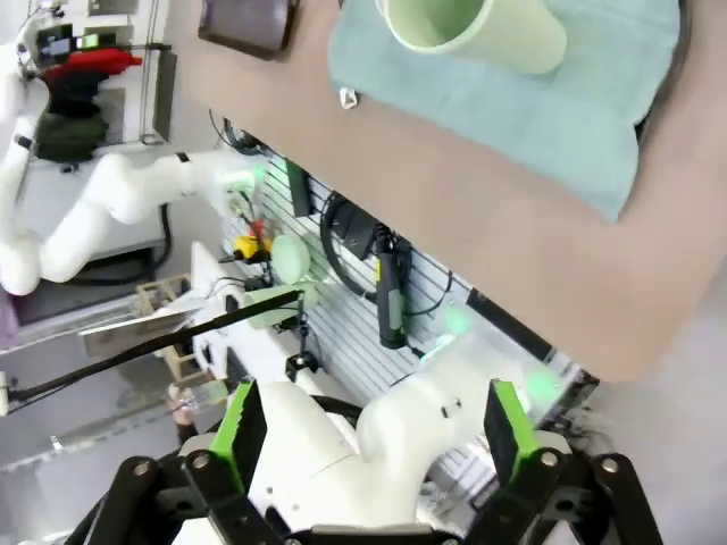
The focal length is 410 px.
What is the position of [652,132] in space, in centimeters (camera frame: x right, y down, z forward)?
(24.3, -12.6, 26.8)

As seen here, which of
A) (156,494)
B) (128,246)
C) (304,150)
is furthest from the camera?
(128,246)

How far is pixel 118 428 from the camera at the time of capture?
264.8 centimetres

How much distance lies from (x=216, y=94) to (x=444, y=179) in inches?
25.03

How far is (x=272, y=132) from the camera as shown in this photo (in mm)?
677

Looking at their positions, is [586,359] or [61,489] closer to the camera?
[586,359]

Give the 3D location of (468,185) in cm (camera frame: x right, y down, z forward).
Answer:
(11.3, -10.4, 42.5)

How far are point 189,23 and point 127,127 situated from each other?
3641 mm

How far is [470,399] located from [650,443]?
1.118 metres

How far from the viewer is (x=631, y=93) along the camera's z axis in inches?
10.43

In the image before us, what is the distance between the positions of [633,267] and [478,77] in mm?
236

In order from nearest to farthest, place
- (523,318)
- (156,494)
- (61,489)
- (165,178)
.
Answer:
(156,494) < (523,318) < (165,178) < (61,489)

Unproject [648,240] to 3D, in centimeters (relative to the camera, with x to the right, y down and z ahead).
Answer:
(24.7, -3.7, 29.6)

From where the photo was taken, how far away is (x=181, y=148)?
11.258 feet

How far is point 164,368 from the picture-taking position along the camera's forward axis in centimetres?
322.4

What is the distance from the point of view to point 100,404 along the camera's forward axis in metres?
2.742

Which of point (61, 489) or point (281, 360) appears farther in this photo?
point (61, 489)

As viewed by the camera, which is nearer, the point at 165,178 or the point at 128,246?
the point at 165,178

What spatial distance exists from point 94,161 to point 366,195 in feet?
14.184

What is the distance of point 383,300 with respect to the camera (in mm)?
717

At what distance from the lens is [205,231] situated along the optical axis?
3.353 m

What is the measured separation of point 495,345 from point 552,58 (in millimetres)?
425

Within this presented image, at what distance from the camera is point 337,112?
0.546 meters
